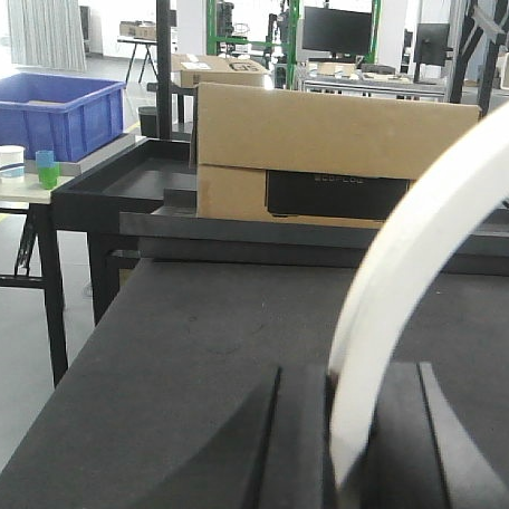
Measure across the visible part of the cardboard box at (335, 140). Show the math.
True span ≈ 21.5 cm
Endpoints: (328, 225), (339, 95)
Apparent span = √((339 − 328)² + (225 − 95)²) = 130 px
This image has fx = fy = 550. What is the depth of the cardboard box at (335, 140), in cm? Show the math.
Distance from the camera = focal length × true span ÷ apparent span = 550 × 21.5 ÷ 130 = 91.0 cm
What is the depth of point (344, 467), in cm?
8.4
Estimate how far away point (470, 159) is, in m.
0.08
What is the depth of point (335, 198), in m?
0.92
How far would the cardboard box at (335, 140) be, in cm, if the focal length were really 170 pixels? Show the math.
Distance from the camera = focal length × true span ÷ apparent span = 170 × 21.5 ÷ 130 = 28.1 cm
